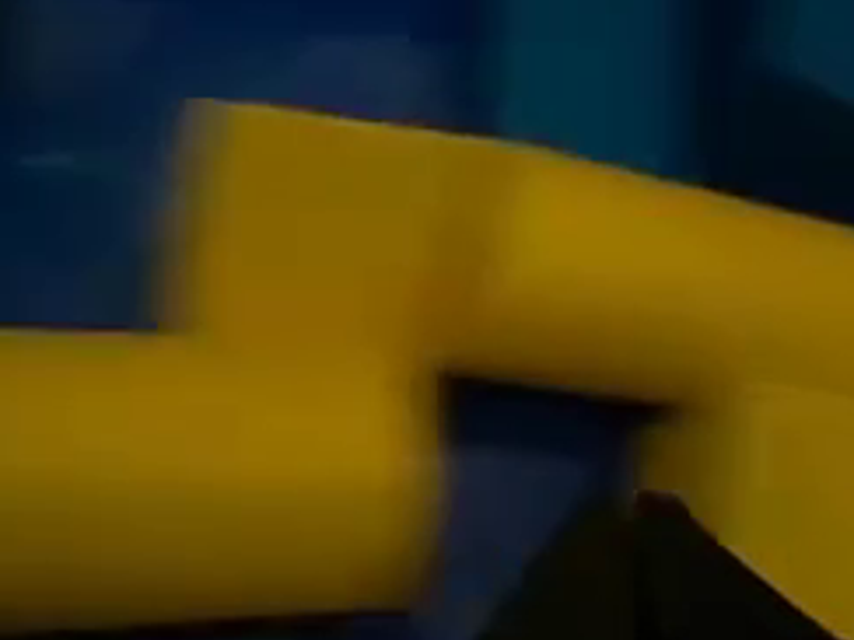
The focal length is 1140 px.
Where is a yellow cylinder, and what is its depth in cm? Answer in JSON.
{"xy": [656, 288], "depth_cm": 13.5}
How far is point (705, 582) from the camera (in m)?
0.083
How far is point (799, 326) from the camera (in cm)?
14.2
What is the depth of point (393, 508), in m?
0.118
